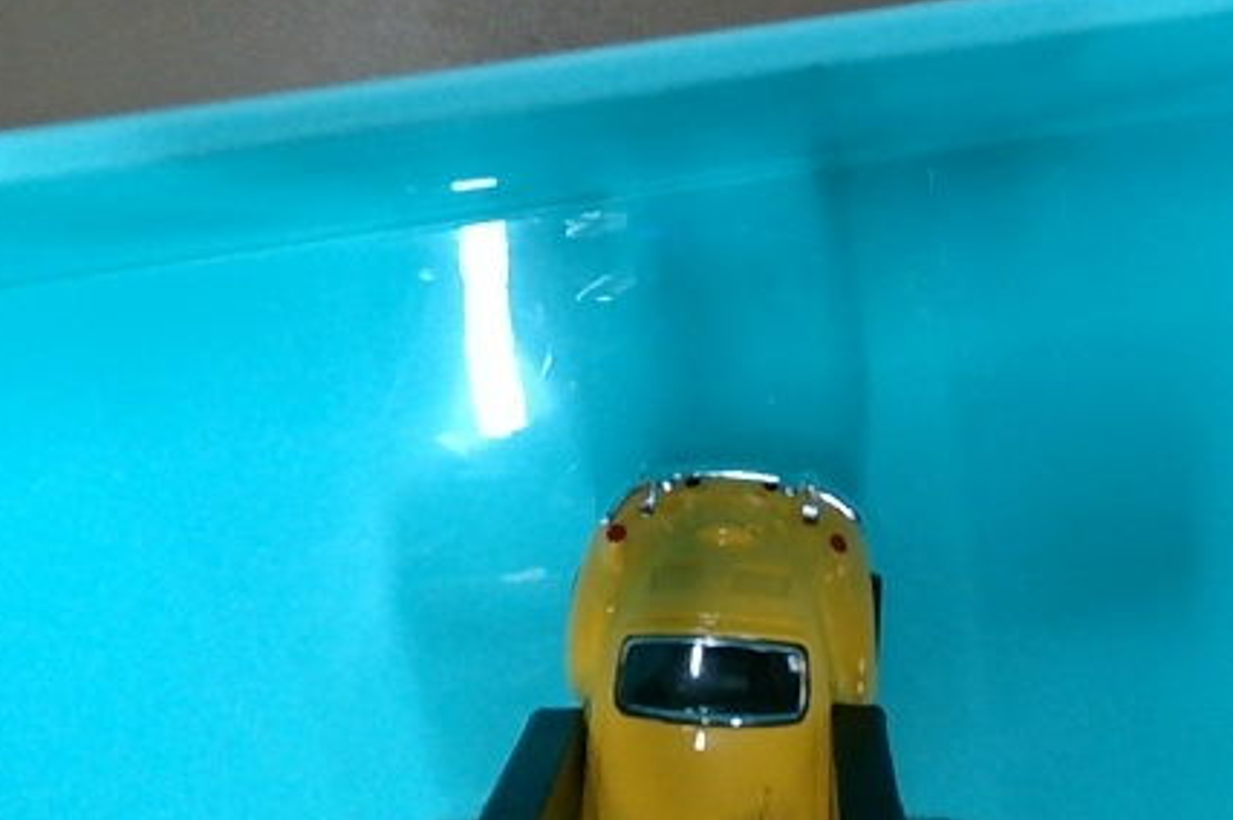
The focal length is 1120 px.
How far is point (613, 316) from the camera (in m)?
0.191
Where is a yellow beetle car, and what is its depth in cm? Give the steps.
Pixel: (706, 757)
Edge pixels: (583, 748), (835, 750)
Size in pixels = sqrt((835 - 583)^2 + (750 - 748)^2) = 252 px
True size: about 3.4 cm
Depth = focal length * true size / size in pixels = 1120 * 3.4 / 252 = 15.1 cm
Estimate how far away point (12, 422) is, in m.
0.186
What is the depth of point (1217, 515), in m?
0.208
